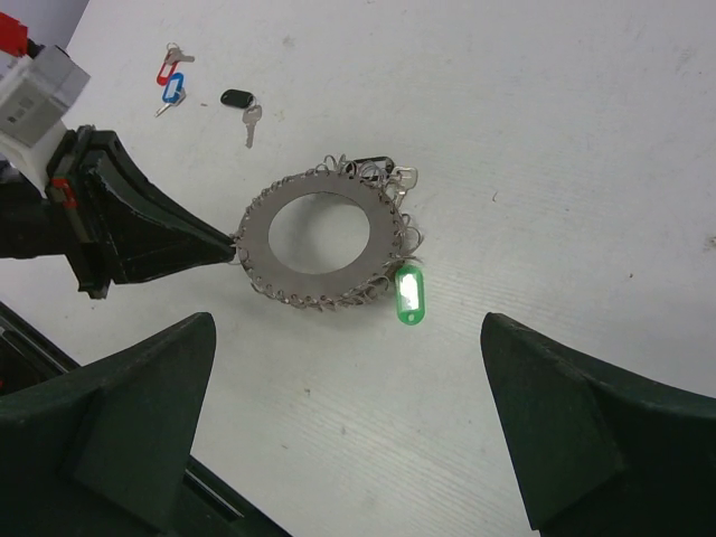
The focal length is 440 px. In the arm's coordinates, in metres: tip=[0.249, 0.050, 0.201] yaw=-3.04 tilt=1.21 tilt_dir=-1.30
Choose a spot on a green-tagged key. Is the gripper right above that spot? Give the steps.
Green-tagged key: pixel (407, 293)
Where the gripper would land: (465, 368)
Offset right in the picture ≈ -0.043 m
Offset up in the picture ≈ 0.062 m
Picture right, in the arm's axes = (cos(yaw), sin(yaw)) = (cos(-3.04), sin(-3.04)) = (-0.995, -0.101)
Picture up, in the arm's axes = (-sin(yaw), cos(yaw)) = (0.101, -0.995)
Move = offset right × picture right + offset up × picture up = -0.043 × (-0.995, -0.101) + 0.062 × (0.101, -0.995) = (0.049, -0.057) m
Target = tip + move = (0.249, 0.050) + (0.049, -0.057) = (0.298, -0.007) m
Distance to move = √(0.049² + (-0.057)²) = 0.075 m
Lined up (within 0.02 m)? 0.075 ≥ 0.02, so no
